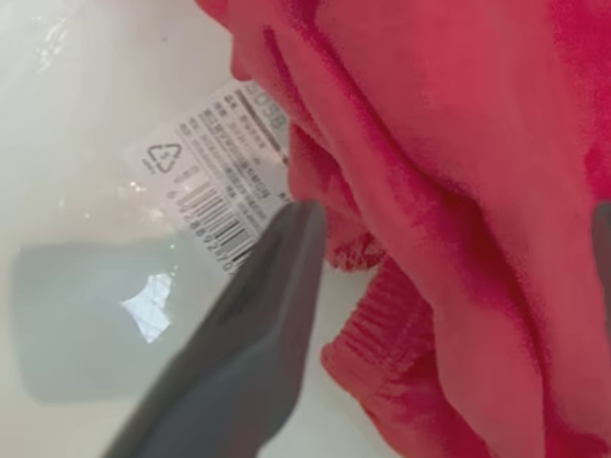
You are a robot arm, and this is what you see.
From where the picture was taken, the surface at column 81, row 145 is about 22 centimetres away.
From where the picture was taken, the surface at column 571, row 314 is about 13 centimetres away.
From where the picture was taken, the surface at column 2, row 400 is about 23 centimetres away.
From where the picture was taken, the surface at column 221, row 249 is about 22 centimetres away.
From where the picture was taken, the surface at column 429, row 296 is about 14 centimetres away.
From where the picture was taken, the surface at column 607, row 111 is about 15 centimetres away.
